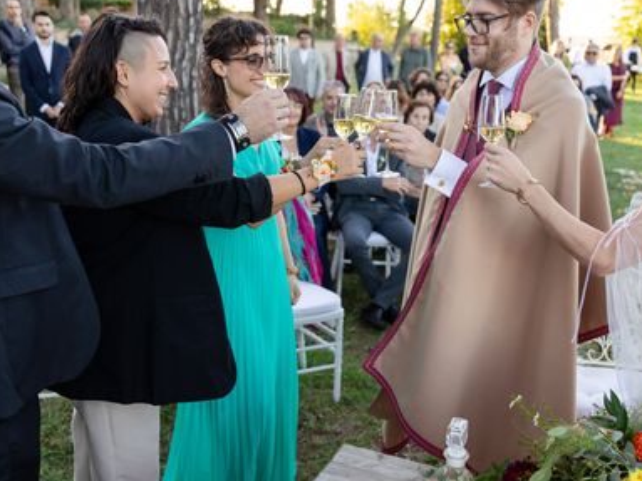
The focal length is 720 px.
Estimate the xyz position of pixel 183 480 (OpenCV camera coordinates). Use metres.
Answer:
(-0.54, 0.94, 2.79)

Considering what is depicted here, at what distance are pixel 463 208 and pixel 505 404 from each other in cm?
77

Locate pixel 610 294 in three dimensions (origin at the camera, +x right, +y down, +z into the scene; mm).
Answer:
(879, 163, 2177)

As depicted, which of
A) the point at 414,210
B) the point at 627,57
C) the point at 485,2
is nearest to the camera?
the point at 485,2

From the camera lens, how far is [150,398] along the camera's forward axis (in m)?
2.18

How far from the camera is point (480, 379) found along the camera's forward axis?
2683 mm

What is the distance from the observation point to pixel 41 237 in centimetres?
177

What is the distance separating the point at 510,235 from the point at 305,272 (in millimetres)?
2161

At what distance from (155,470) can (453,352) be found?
3.70ft

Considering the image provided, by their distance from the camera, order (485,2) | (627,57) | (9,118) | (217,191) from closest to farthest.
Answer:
(9,118)
(217,191)
(485,2)
(627,57)

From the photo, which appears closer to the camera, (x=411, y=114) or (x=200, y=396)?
(x=200, y=396)

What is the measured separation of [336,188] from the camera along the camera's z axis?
6158 mm

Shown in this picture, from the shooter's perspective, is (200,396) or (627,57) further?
(627,57)

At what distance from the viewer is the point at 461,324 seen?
2630 mm

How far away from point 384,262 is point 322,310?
2.32 meters

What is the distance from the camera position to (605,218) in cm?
269

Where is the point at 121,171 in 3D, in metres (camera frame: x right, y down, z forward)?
(-0.47, -0.16, 1.69)

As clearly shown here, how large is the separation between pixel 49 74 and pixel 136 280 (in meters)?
7.45

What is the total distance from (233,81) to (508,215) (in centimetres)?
114

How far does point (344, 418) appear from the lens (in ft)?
13.9

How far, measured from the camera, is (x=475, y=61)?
2.56 metres

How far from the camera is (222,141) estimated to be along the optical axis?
6.14 feet

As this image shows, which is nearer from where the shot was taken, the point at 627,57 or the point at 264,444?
the point at 264,444
